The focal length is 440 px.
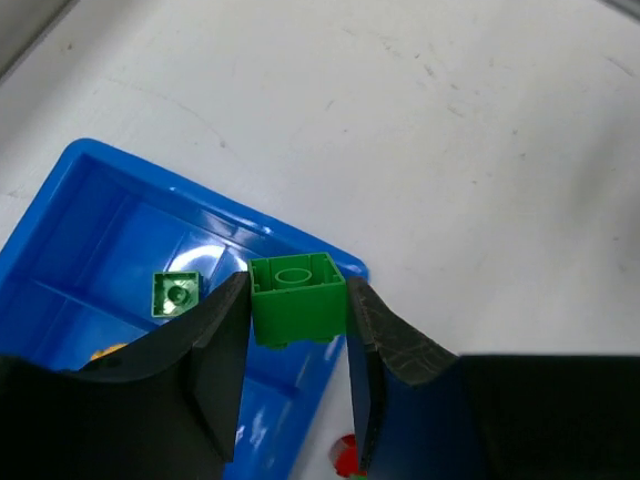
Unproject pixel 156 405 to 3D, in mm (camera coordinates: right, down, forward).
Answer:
(-23, 24, 62)

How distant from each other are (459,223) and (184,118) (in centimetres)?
24.4

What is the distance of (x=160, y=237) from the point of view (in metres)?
0.33

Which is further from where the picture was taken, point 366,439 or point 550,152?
point 550,152

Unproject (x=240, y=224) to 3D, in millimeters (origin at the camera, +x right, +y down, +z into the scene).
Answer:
(-49, -10, 264)

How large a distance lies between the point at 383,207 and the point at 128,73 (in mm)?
241

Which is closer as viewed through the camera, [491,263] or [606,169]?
[491,263]

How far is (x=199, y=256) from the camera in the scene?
1.087 ft

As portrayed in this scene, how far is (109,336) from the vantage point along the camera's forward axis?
31.2cm

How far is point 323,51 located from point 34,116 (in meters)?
0.25

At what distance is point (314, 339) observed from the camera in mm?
148

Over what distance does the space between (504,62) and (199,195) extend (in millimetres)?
309

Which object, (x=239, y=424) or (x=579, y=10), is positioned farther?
(x=579, y=10)

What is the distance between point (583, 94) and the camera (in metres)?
0.40

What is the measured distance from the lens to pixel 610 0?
1.395ft

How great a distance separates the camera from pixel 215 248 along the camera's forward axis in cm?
33.3

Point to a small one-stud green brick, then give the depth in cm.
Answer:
[174,292], 31.3 cm

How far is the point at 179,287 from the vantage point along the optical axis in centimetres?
31.2
